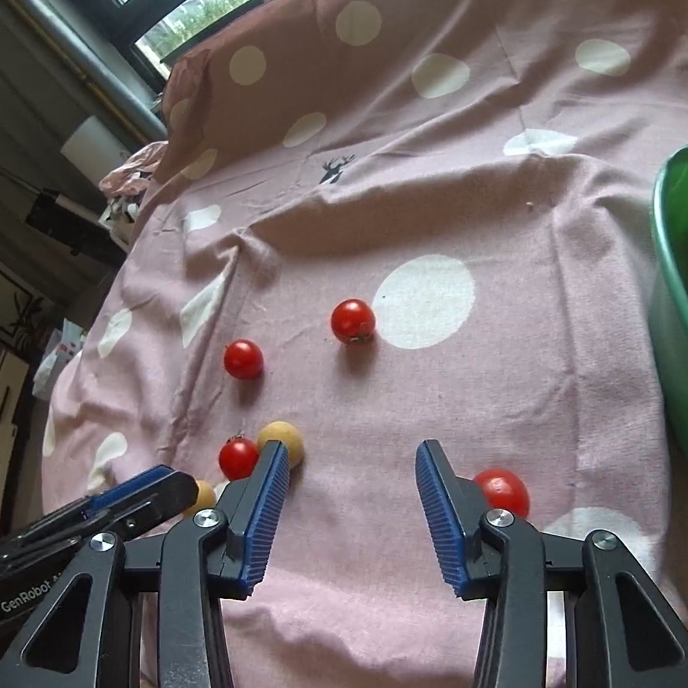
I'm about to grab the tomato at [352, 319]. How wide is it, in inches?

1.1 inches.

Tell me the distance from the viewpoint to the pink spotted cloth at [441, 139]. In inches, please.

11.2 inches.

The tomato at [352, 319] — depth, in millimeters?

216 millimeters.

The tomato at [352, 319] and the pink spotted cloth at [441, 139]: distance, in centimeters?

20.4 centimeters.

